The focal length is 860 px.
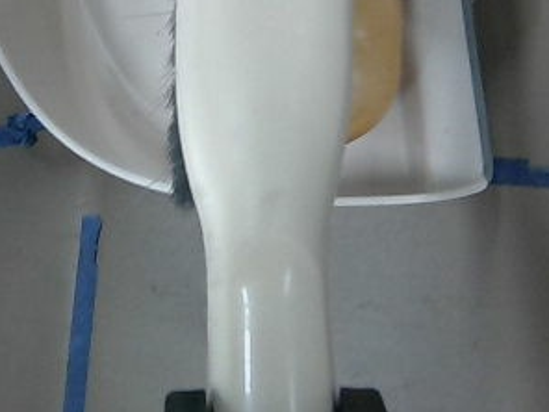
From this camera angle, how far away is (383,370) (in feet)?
1.128

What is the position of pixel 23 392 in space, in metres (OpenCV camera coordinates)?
(-0.110, 0.081, 0.378)

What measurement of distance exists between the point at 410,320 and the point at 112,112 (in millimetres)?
142

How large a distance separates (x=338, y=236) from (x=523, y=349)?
3.12 inches

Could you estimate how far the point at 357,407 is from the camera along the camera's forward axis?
0.154 metres

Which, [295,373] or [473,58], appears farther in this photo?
[473,58]

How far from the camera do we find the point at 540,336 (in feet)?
1.085

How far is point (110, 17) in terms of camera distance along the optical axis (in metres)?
0.348

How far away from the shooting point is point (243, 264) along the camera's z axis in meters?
0.157

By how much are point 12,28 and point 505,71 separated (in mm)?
186

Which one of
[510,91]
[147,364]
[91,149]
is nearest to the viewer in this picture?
[91,149]

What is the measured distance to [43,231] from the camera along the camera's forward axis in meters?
0.376

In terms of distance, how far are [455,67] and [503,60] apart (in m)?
0.018

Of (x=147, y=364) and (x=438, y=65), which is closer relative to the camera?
(x=438, y=65)

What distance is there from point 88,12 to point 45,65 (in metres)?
0.040

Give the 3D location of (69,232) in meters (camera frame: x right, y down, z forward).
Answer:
(-0.089, 0.012, 0.373)

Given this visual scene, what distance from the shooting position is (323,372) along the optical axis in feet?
0.508

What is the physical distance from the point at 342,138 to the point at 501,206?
182 mm

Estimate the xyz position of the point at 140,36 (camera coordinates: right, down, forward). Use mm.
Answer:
(-55, -70, 347)

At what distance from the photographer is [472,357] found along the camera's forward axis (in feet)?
1.103

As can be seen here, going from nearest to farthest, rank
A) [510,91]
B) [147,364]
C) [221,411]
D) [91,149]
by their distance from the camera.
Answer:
[221,411]
[91,149]
[510,91]
[147,364]

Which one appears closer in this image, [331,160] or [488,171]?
[331,160]

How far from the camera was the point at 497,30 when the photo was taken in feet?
1.091
